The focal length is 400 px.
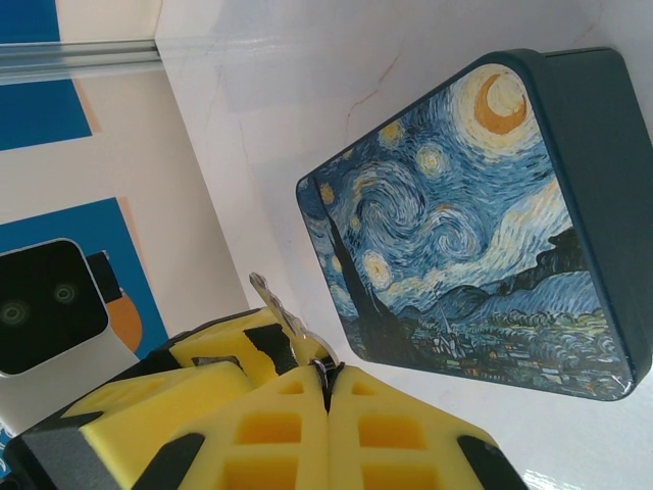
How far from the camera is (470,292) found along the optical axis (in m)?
0.174

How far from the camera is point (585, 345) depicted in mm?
139

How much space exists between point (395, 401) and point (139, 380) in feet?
0.273

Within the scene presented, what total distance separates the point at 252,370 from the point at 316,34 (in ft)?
0.918

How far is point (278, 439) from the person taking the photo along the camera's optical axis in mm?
73

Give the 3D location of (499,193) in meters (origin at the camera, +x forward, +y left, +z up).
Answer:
(0.147, -0.065, 0.018)

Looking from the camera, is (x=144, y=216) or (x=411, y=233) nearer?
(x=411, y=233)

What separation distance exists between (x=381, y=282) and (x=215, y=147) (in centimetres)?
42.7

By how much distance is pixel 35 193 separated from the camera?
609 millimetres

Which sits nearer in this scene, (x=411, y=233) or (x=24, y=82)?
(x=411, y=233)

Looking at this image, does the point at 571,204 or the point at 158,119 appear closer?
the point at 571,204

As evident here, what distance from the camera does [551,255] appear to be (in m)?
0.138

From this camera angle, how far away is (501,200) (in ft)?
0.484

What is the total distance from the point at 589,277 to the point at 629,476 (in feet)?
0.552

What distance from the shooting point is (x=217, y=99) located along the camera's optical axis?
514 millimetres

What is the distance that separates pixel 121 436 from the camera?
0.094 metres

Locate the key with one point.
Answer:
(275, 301)

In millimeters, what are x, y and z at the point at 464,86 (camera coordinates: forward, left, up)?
(145, -52, 57)
